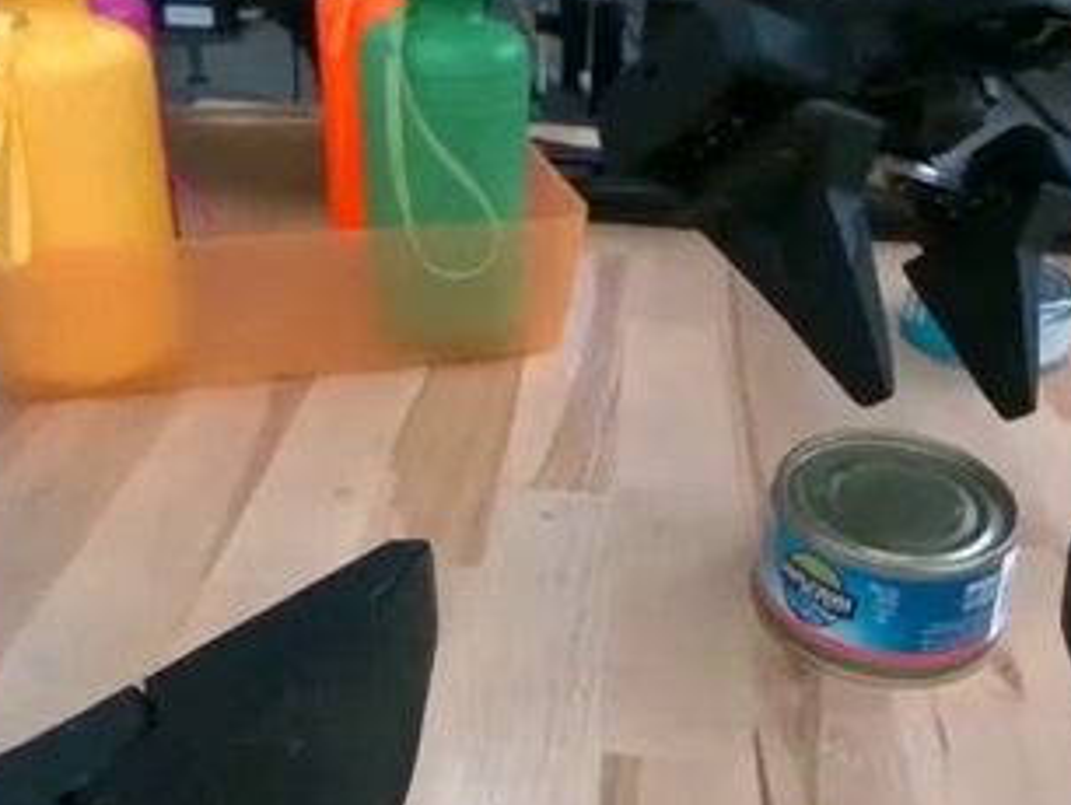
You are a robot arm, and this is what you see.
How wide must the gripper open to fit around the tuna can at column 890, row 551?
(1) 0.035 metres (2) 0.074 metres
-> (2) 0.074 metres
Along the viewing direction, how far away is the tuna can at column 890, row 551?
(1) 0.348 metres (2) 0.539 metres
-> (1) 0.348 metres
